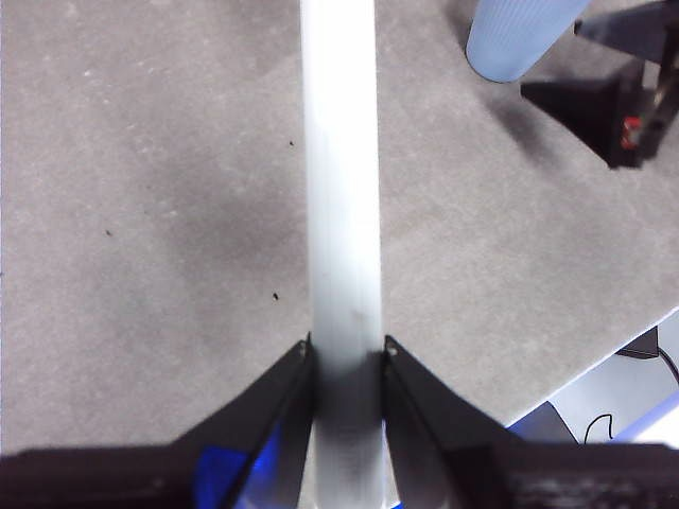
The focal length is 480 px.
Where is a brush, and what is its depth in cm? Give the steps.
Position in the image: (342, 180)
Opposite edges: (308, 255), (380, 253)
Size in the image = sqrt((380 - 308)**2 + (255 - 253)**2) = 72 px
Real size ~ 1.8 cm
Depth = focal length * real size / size in the image = 480 * 1.8 / 72 = 12.0 cm
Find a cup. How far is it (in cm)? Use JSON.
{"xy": [519, 37], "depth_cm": 35.0}
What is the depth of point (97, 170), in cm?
35.3
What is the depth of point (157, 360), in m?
0.315
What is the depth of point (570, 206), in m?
0.382
